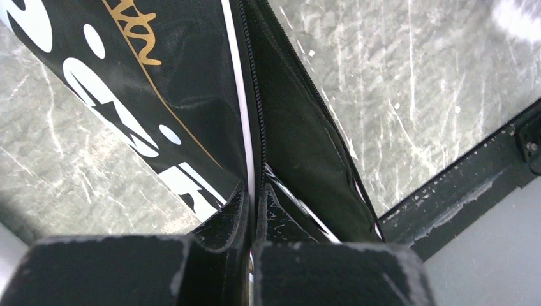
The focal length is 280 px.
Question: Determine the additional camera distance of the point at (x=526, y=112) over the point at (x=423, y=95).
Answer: About 6.3 centimetres.

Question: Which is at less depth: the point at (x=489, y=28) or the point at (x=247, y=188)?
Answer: Should be the point at (x=247, y=188).

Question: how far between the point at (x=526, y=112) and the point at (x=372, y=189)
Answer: About 29.9 centimetres.

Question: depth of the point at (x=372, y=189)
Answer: 39.1 centimetres.

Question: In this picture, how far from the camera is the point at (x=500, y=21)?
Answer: Looks like 38.5 centimetres.

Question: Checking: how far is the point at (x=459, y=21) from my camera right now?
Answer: Somewhere near 36.7 centimetres.

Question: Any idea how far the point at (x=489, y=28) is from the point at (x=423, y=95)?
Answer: That's roughly 13.5 centimetres.

